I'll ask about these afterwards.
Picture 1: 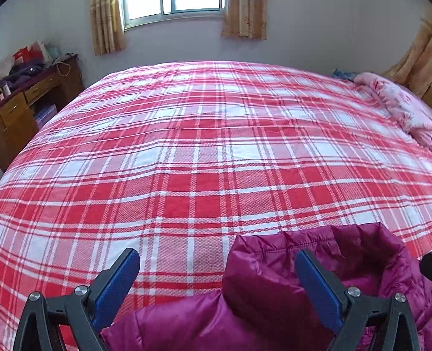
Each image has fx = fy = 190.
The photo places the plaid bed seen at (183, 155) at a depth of 30.6 centimeters.
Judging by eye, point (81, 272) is 16.6 centimeters from the camera.
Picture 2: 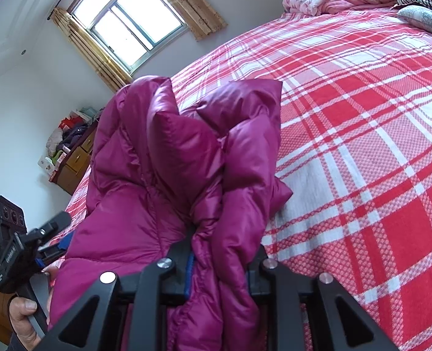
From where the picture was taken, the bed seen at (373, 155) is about 10.5 centimeters away.
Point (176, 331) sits 6.3 centimeters from the camera.
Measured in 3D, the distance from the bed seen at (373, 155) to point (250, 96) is 10.4 centimeters.
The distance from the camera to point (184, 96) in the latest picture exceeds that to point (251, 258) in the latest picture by 45.8 centimeters.
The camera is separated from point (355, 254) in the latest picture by 7.8 centimeters.
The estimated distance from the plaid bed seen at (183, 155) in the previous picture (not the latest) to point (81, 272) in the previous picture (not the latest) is 22.8 centimeters.
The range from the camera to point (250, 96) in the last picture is 12.1 centimeters.
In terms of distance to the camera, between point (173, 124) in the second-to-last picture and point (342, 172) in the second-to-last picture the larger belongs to point (173, 124) in the second-to-last picture.
